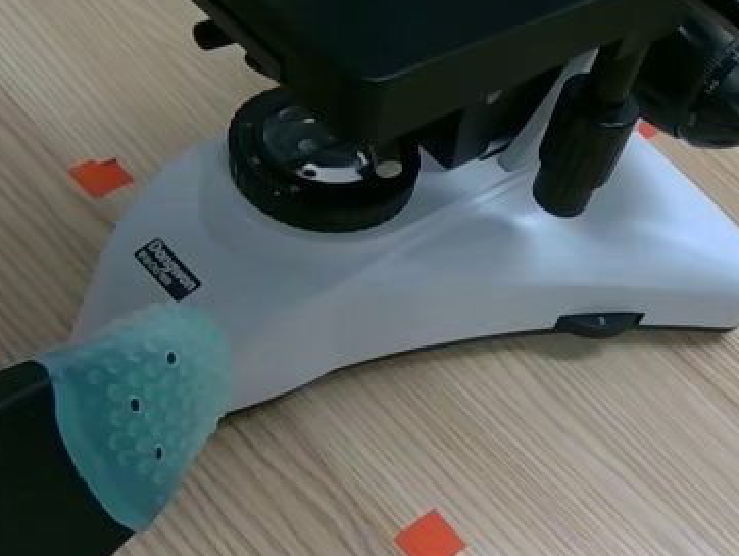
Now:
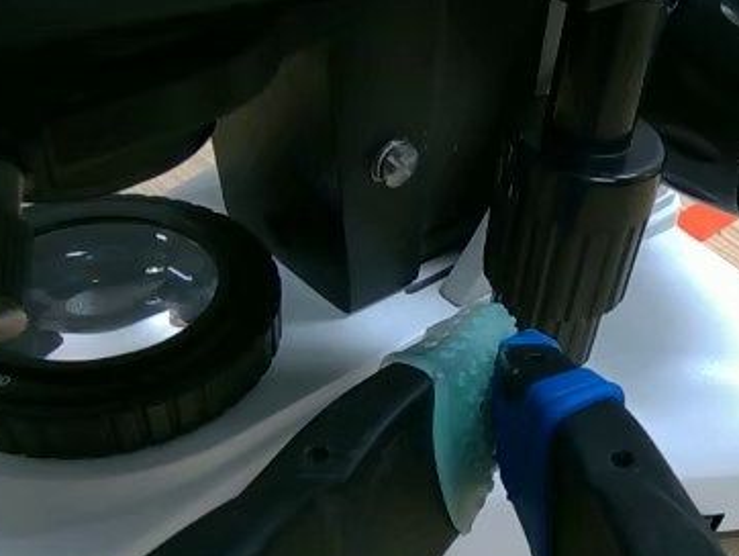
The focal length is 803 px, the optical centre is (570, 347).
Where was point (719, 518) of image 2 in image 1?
[641, 315]
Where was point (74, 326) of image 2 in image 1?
[320, 164]
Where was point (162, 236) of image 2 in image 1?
hidden
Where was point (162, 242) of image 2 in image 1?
hidden
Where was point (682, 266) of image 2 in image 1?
[636, 158]
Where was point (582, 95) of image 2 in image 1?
[601, 81]
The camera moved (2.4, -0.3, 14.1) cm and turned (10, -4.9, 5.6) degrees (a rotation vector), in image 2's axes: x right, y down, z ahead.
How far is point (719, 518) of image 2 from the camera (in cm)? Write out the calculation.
In image 1: (641, 315)
Lens distortion: small
Corrected for the turn = (641, 315) rotated by (-10, 4.9, -5.6) degrees = (715, 446)
Parallax in y = 446 - 518 = -72 px
Pixels from centre = 446 - 347 = 99 px
Depth = (focal length × move down - pixels from centre × move ahead) / parallax = (803 × (-0.3) - 99 × 14.1) / (-72) = (-240.9 - 1395.9) / (-72) = -1636.8 / (-72) = 22.7 cm
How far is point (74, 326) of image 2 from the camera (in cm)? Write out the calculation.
In image 1: (320, 164)
Lens distortion: too large to triangulate
Depth ≈ 14.1 cm
